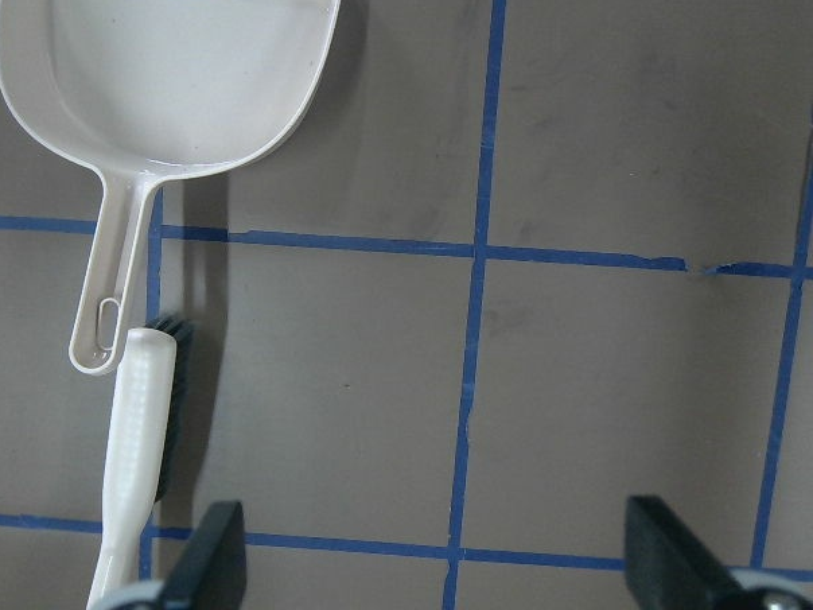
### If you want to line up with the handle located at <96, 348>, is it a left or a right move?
Left

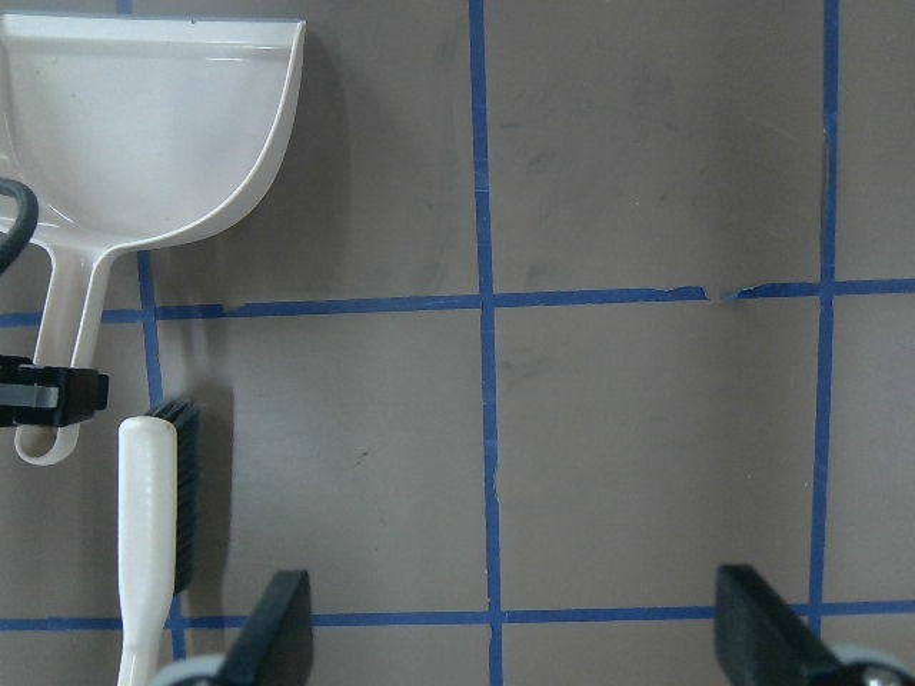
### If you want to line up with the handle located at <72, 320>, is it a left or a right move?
Left

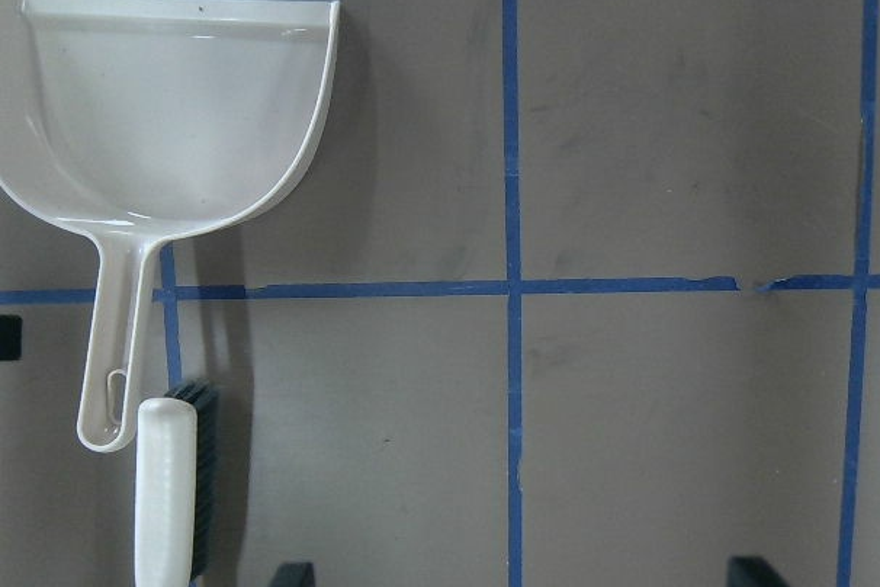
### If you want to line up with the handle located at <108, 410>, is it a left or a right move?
Left

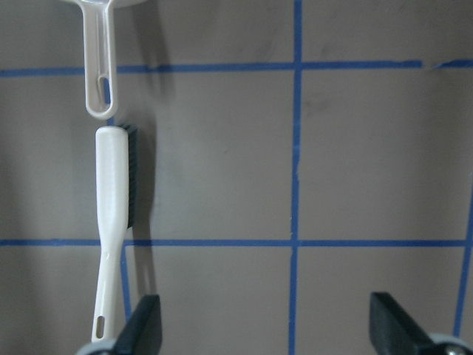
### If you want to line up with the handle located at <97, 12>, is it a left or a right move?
Left

